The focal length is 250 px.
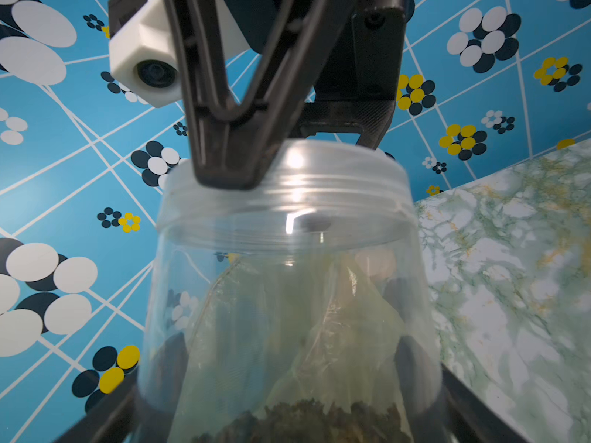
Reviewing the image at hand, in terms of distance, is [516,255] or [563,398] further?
[516,255]

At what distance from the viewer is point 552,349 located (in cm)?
32.6

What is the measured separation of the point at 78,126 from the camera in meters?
0.453

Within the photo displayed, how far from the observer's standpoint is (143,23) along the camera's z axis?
101 mm

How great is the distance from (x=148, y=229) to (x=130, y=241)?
41mm

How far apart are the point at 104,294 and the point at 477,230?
0.694m

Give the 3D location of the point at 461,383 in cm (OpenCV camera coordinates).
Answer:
(4.7, 4.3, 7.5)

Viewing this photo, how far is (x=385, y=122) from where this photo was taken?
0.424 feet

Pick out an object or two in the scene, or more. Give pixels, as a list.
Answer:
- dark crumbly mass [304,421]

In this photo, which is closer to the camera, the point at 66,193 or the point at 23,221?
the point at 23,221

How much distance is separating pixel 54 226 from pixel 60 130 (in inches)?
6.72

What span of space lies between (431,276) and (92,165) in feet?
2.242

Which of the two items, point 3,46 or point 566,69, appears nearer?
point 3,46

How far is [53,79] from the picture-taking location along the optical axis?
17.33 inches

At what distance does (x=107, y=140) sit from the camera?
0.486 meters

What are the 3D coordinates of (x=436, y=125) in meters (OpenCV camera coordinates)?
(0.325, -0.210, 0.578)

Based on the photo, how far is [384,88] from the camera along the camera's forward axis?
0.407ft

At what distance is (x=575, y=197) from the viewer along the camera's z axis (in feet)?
1.384
